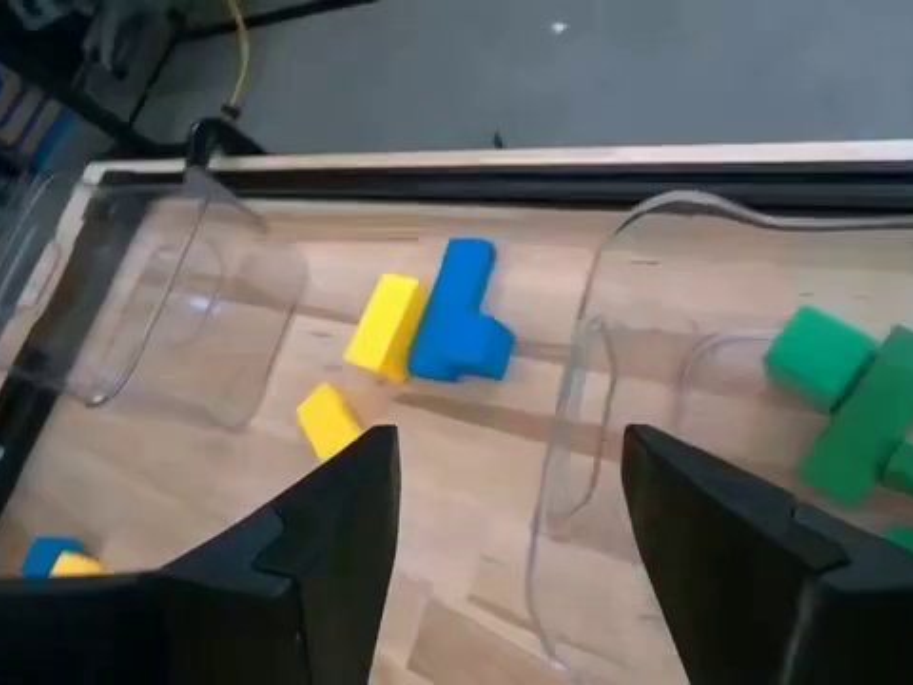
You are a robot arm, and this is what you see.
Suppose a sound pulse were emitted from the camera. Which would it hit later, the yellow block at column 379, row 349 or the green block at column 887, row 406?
The yellow block.
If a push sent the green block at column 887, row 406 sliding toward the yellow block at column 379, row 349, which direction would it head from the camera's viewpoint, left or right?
Left.
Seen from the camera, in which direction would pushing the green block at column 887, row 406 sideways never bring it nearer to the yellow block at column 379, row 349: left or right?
Right.
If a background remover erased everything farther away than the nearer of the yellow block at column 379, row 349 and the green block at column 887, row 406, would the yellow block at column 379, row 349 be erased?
Yes.
